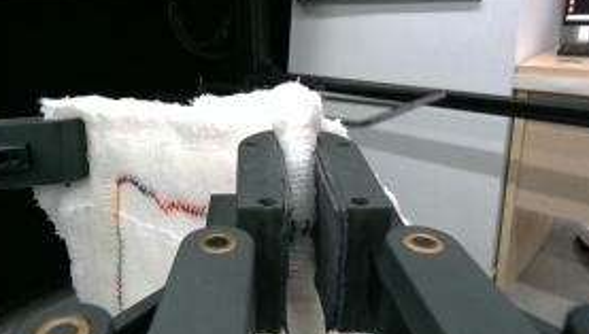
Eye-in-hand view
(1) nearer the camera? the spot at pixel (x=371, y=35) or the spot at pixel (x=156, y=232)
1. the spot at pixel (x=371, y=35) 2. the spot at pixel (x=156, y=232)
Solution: 2.
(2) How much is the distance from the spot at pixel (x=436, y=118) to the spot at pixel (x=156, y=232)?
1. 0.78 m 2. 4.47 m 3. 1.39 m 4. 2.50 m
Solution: 3.
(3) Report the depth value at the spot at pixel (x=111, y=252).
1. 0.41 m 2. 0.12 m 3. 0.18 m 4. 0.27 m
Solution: 3.
